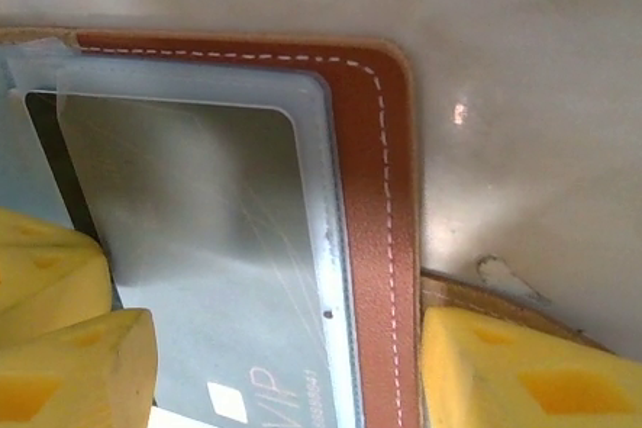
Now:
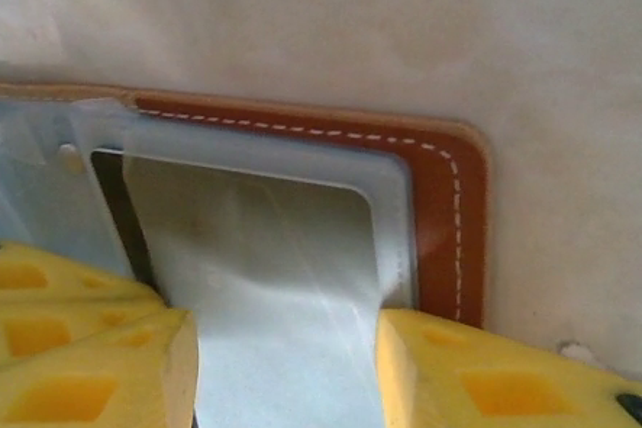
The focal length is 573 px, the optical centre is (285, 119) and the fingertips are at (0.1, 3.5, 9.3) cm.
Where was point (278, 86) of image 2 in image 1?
[206, 13]
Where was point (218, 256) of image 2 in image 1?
[152, 192]
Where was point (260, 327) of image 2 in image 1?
[198, 265]
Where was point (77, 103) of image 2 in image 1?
[22, 45]
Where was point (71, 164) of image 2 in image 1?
[17, 108]
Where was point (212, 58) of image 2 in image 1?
out of view
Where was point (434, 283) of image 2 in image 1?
[362, 206]
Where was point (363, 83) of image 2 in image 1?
[282, 4]
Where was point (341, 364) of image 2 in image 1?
[277, 297]
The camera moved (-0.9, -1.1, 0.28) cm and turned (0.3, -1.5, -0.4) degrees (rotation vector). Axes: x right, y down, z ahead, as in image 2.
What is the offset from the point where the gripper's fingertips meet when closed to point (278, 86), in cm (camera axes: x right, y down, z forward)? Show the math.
Match in image 1: (206, 13)
Lens distortion: small
Without the rotation = (206, 13) rotated by (-0.3, 1.5, 0.4) degrees = (222, 16)
Shift in y = 16 - 86 = -70 px
Pixels from centre = 16 - 119 = -103 px
Depth = (focal length * move down - pixels from centre * move ahead) / shift = (573 * (-1.1) - (-103) * 0.28) / (-70) = (-630.3 - (-28.84)) / (-70) = -601.46 / (-70) = 8.6 cm
Right of the camera = (x - centre x) * depth / focal length = (278 - 285) * 8.6 / 573 = -0.1 cm
Down from the camera = (y - centre y) * depth / focal length = (86 - 119) * 8.6 / 573 = -0.5 cm
Offset = (right, down, depth) - fingertips = (-0.1, -0.5, 8.6) - (0.1, 3.5, 9.3) = (-0.2, -4.0, -0.7) cm
Between the fingers? no
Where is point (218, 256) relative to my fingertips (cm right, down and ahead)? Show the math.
Match in image 1: (152, 192)
Lens distortion: small
Without the rotation = (152, 192) rotated by (-0.3, 1.5, 0.4) degrees = (167, 194)
Shift in y = 194 - 256 = -62 px
Pixels from centre = 194 - 119 = 75 px
Depth = (focal length * move down - pixels from centre * move ahead) / shift = (573 * (-1.1) - 75 * 0.28) / (-62) = (-630.3 - 21) / (-62) = -651.3 / (-62) = 10.5 cm
Right of the camera = (x - centre x) * depth / focal length = (218 - 285) * 10.5 / 573 = -1.2 cm
Down from the camera = (y - centre y) * depth / focal length = (256 - 119) * 10.5 / 573 = 2.5 cm
Offset = (right, down, depth) - fingertips = (-1.2, 2.5, 10.5) - (0.1, 3.5, 9.3) = (-1.3, -1.0, 1.2) cm
Between the fingers? no
